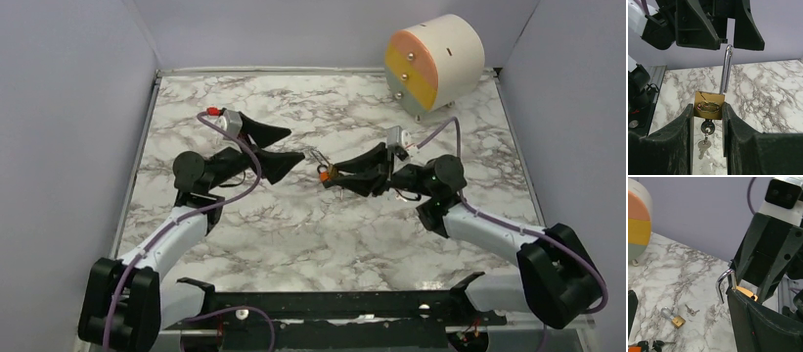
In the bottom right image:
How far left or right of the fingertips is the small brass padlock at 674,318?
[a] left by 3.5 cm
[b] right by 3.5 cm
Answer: [a]
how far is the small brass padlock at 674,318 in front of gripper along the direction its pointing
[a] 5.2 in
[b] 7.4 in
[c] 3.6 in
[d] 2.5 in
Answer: [a]
